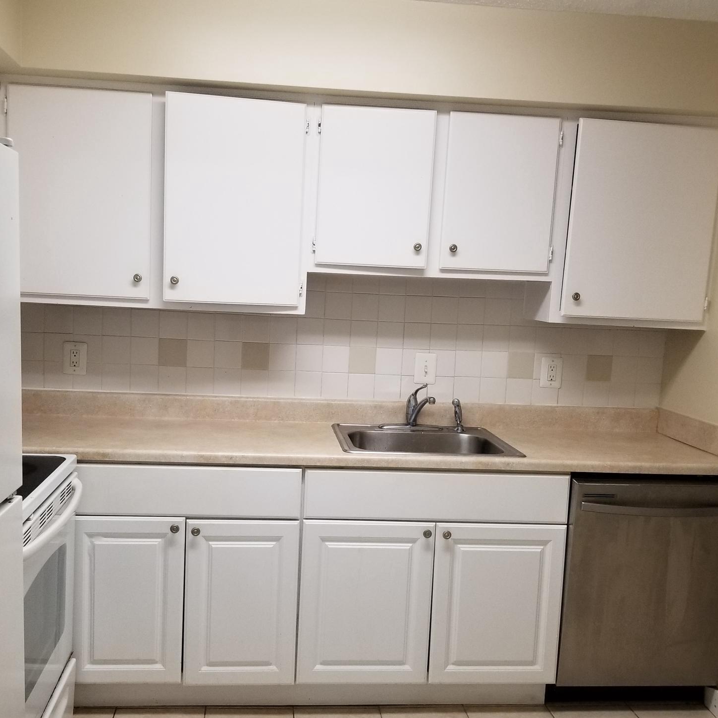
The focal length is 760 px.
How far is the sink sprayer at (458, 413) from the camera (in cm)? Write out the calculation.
Edge pixels: (456, 398), (460, 432)
Physical size ≈ 13.6 cm
Size in pixels = √((460 − 456)² + (432 − 398)²) = 34 px
Depth = focal length × physical size ÷ size in pixels = 760 × 13.6 ÷ 34 = 304.0 cm
